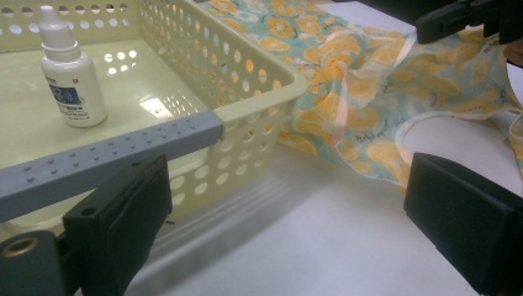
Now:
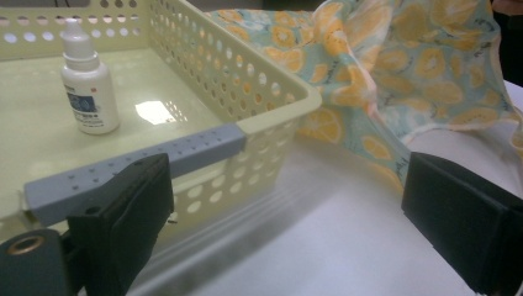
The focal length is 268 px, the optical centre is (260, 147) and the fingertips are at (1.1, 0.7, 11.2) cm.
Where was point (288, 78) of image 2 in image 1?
[273, 63]
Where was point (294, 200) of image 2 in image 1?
[284, 192]
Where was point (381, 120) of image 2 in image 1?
[379, 106]
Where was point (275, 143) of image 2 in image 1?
[261, 132]
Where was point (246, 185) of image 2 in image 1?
[233, 176]
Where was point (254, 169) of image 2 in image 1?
[241, 159]
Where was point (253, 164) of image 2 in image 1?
[239, 154]
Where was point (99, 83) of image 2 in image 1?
[81, 74]
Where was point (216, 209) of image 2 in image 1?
[202, 201]
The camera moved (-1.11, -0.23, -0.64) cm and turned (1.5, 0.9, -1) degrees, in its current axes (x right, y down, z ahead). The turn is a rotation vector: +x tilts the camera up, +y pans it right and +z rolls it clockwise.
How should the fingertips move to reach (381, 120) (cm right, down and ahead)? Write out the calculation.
In image 1: (379, 106)
Lens distortion: small
With the camera's turn undone = (379, 106) rotated by (-1.5, -0.9, 1) degrees = (374, 115)
Disparity in x = 374 - 381 = -7 px, too small to triangulate
Estimated depth: about 18.7 cm
Right of the camera = (x - centre x) * depth / focal length = (381 - 260) * 18.7 / 268 = 8.4 cm
Down from the camera = (y - centre y) * depth / focal length = (120 - 147) * 18.7 / 268 = -1.9 cm
Offset = (right, down, depth) - fingertips = (8.4, -1.9, 18.7) - (1.1, 0.7, 11.2) = (7.3, -2.6, 7.5) cm
Between the fingers? no
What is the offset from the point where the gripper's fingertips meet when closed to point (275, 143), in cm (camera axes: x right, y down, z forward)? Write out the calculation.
In image 1: (261, 132)
Lens distortion: small
With the camera's turn undone = (261, 132) rotated by (-1.5, -0.9, 1) degrees = (257, 139)
Disparity in x = 257 - 275 = -18 px
Pixels from centre = 257 - 260 = -3 px
Depth = (focal length * move right - pixels from centre * move ahead) / disparity = (268 * (-1.11) - (-3) * (-0.64)) / (-18) = (-297.48 - 1.92) / (-18) = -299.4 / (-18) = 16.6 cm
Right of the camera = (x - centre x) * depth / focal length = (275 - 260) * 16.6 / 268 = 0.9 cm
Down from the camera = (y - centre y) * depth / focal length = (143 - 147) * 16.6 / 268 = -0.2 cm
Offset = (right, down, depth) - fingertips = (0.9, -0.2, 16.6) - (1.1, 0.7, 11.2) = (-0.2, -0.9, 5.4) cm
Between the fingers? no
